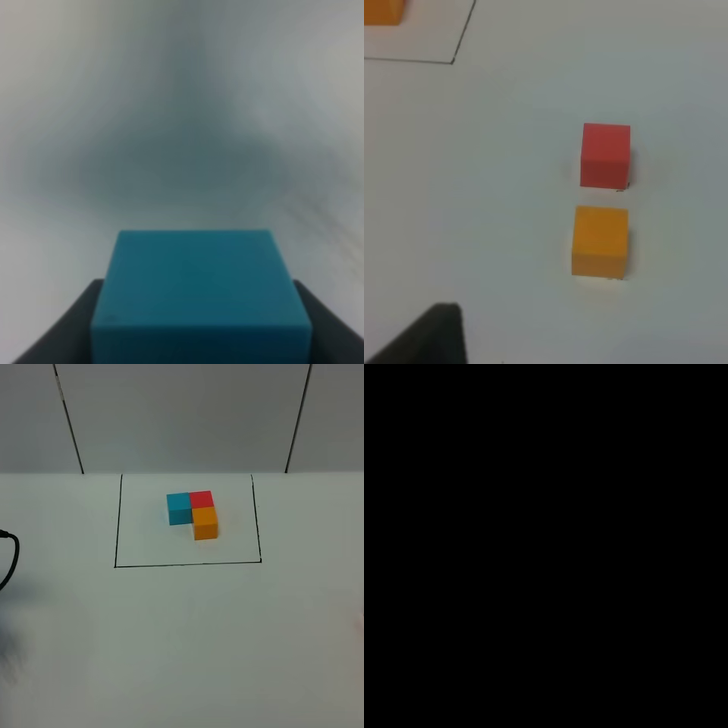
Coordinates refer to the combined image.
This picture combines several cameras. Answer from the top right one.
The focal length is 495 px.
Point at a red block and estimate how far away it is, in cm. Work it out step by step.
Location: (606, 155)
Opposite edges: (604, 188), (606, 124)
Apparent span = √((606 − 604)² + (188 − 124)²) = 64 px
Actual span ≈ 5.6 cm
Distance = focal length × actual span / apparent span = 495 × 5.6 / 64 = 43.3 cm
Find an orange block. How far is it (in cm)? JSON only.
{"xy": [601, 242], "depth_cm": 36.5}
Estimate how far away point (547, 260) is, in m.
0.40
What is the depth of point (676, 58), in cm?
54.1
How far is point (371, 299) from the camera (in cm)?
37.8
